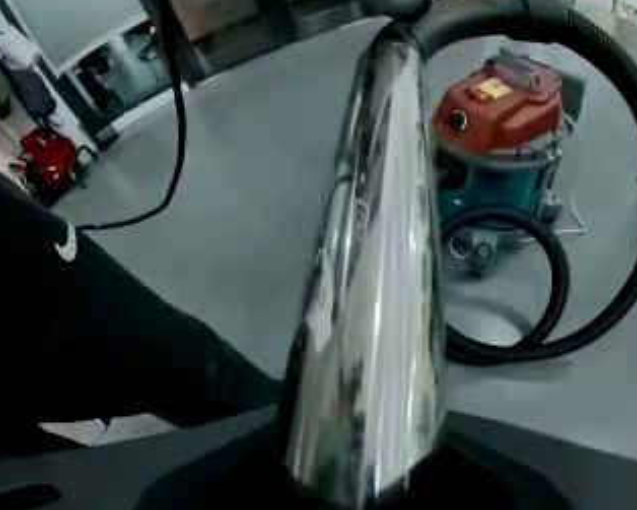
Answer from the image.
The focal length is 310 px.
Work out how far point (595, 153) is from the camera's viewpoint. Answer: About 89.8 cm from the camera.
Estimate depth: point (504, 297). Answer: 71.9 cm, roughly.
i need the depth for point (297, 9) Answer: Looks like 213.1 cm.
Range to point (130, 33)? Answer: I'd estimate 192.1 cm.
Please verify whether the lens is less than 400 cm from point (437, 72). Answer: Yes.
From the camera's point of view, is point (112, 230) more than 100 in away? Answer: No.
